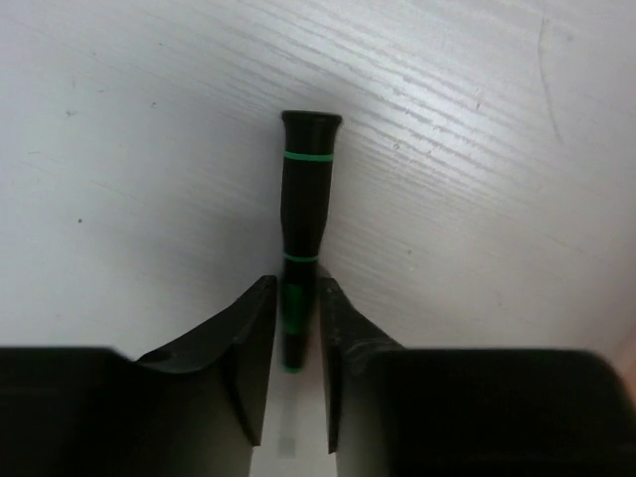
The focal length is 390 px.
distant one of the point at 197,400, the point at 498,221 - the point at 498,221
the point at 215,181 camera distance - 140 millimetres
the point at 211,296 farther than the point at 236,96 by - 23 millimetres
